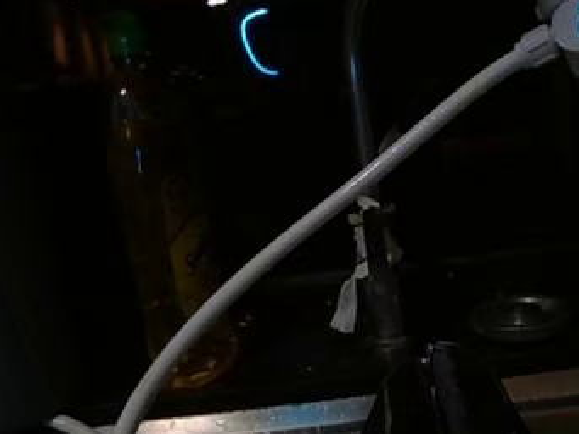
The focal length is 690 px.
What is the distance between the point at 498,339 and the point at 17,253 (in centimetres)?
34.0

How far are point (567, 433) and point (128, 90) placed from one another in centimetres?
37.6

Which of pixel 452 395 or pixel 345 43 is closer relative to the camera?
pixel 452 395

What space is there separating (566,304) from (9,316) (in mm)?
398

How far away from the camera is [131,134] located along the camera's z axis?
0.488 metres

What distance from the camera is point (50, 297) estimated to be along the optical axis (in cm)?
50.5

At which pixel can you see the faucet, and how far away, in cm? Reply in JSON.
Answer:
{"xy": [352, 63], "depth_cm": 47.5}

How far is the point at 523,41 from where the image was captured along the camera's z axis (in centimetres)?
36.5

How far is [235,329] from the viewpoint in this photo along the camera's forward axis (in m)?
0.555

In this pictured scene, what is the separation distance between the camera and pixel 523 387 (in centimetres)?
45.0

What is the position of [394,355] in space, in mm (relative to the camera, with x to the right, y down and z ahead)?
(78, 103, 504)

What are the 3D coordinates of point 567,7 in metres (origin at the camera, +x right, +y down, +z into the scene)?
(0.144, -0.109, 0.348)

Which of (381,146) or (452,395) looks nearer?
(452,395)

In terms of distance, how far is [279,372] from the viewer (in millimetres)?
523

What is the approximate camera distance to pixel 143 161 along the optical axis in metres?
0.487

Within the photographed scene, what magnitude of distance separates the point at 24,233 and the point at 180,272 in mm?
105

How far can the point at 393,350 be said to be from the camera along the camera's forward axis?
1.658 ft
